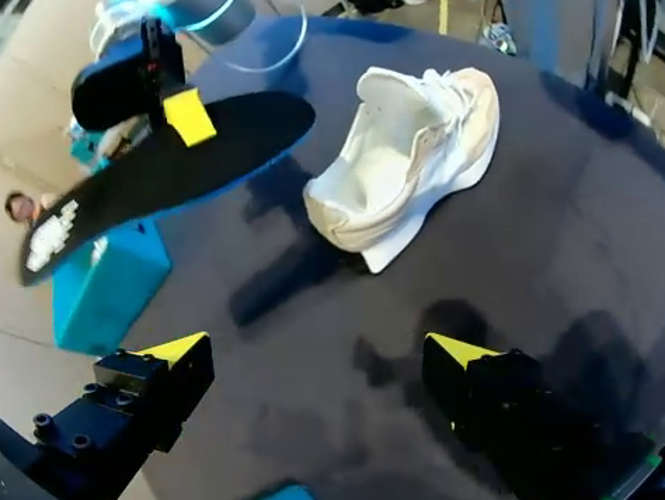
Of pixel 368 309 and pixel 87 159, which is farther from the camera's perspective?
pixel 87 159

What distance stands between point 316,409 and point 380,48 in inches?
22.95

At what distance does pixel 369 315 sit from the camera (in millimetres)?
317

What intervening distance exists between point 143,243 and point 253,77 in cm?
45.1

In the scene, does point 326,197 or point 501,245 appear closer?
point 326,197

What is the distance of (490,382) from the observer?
68 millimetres

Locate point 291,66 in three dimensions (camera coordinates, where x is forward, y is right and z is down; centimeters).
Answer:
(55.0, -8.7, -39.5)

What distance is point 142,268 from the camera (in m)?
0.435

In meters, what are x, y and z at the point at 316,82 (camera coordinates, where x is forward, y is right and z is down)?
(0.492, -0.028, -0.313)

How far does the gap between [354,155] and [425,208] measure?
0.095 metres

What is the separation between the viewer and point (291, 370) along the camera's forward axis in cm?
33.0

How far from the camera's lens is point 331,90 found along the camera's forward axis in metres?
0.464

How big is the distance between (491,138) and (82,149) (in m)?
1.959

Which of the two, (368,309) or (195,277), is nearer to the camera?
(368,309)

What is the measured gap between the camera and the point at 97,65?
0.151 meters

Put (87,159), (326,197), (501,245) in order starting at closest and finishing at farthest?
(326,197), (501,245), (87,159)

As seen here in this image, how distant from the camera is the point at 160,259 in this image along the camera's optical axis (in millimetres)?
467

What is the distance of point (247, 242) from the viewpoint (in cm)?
42.3

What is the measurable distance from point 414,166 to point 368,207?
58mm

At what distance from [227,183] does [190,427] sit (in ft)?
1.317

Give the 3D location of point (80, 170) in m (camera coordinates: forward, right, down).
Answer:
(1.653, -1.987, -0.582)

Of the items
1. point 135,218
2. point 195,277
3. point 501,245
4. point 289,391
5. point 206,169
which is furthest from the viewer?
point 195,277

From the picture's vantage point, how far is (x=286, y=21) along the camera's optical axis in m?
0.665
